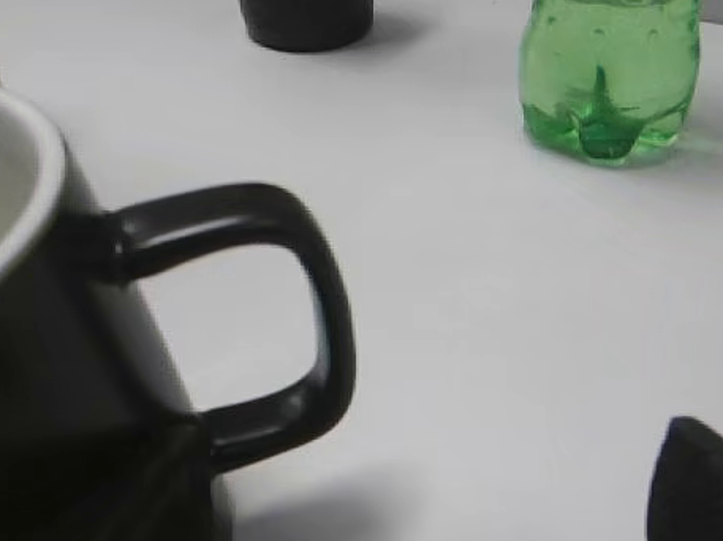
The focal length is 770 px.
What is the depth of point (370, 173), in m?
0.27
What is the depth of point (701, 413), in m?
0.18
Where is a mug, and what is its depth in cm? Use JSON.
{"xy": [43, 499], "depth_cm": 9.7}
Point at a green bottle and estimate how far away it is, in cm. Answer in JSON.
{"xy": [613, 70], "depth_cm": 25.0}
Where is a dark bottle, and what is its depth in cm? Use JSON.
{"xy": [304, 7], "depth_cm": 33.2}
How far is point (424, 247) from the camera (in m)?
0.24
